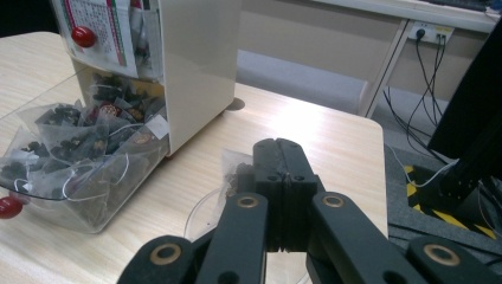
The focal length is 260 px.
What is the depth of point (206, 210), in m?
0.258
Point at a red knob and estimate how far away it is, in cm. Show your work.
Position in the image: (82, 34)
Edges: (76, 43), (90, 30)
Span in the image = √((90 − 76)² + (43 − 30)²) = 19 px
Real span ≈ 1.6 cm
Distance from the camera = focal length × real span ÷ span in the image = 260 × 1.6 ÷ 19 = 21.9 cm
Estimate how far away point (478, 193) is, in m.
1.290
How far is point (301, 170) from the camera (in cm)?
8.9
